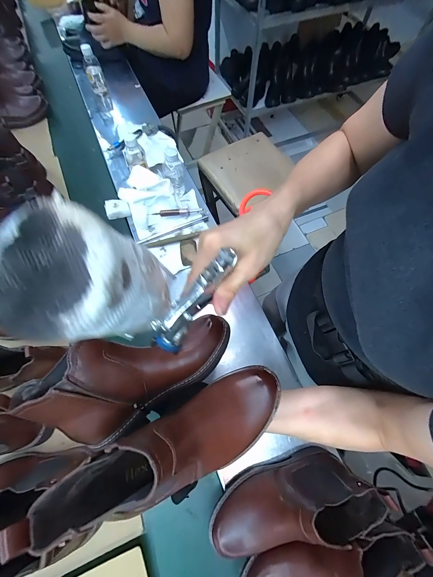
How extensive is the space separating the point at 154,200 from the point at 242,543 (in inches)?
29.36

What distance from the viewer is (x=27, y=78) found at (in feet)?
3.257

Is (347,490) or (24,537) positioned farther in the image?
(347,490)

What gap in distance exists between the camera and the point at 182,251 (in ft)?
2.084

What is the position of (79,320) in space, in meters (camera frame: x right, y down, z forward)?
(-0.072, 0.017, 0.127)

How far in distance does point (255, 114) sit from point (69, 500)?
6.554 feet

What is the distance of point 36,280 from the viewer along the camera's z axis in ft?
0.411

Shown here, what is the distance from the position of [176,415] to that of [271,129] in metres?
2.451

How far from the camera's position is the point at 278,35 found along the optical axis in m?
1.635

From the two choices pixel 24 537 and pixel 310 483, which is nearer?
pixel 24 537

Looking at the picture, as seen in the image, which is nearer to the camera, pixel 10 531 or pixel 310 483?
pixel 10 531

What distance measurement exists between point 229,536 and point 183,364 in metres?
0.313

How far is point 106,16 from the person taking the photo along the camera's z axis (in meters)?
0.893

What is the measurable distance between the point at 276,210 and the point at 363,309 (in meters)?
0.135

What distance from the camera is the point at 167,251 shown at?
2.127 ft

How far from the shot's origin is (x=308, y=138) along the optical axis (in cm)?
192.2

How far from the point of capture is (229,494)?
42.0cm

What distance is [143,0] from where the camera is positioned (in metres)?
0.932

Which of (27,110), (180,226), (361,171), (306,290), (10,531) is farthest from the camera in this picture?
(27,110)

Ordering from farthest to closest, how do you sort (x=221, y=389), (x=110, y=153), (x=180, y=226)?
(x=110, y=153)
(x=180, y=226)
(x=221, y=389)

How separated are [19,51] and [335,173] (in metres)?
1.463

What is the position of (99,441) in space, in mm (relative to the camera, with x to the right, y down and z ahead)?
(-153, 201, 314)

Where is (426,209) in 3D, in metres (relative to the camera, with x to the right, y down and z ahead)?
(0.164, -0.062, 0.187)
